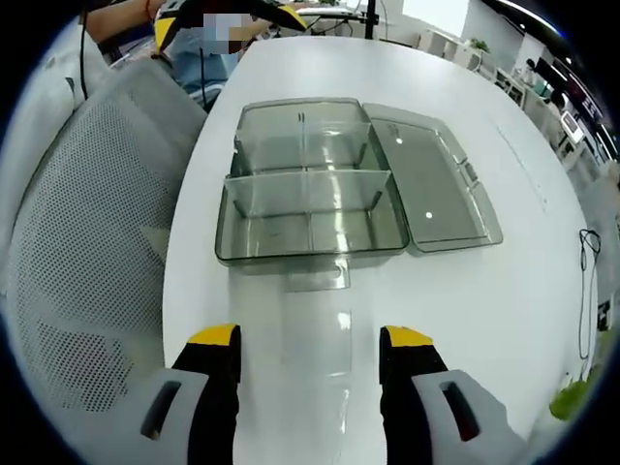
deeper of pixel (434, 257) and pixel (230, 190) = Pixel (434, 257)
depth reading for pixel (291, 389) = 11.6 cm
distance from camera to pixel (333, 286) = 14.6 cm
camera range to pixel (347, 335) = 13.2 cm
pixel (359, 294) distance from viewpoint = 14.4 cm
depth at pixel (325, 387) = 11.7 cm
